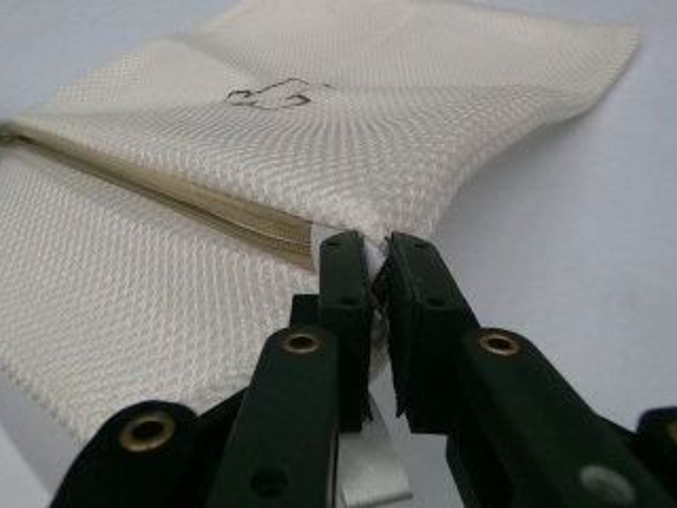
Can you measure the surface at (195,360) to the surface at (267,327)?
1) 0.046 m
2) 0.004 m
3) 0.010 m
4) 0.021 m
4
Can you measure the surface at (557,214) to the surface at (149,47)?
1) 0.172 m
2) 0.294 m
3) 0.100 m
2
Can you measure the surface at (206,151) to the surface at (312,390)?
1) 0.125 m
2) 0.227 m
1
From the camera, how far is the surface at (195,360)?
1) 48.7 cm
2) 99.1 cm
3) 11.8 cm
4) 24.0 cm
3
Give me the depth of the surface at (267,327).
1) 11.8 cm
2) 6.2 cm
1
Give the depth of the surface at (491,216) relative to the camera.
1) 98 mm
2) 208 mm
2
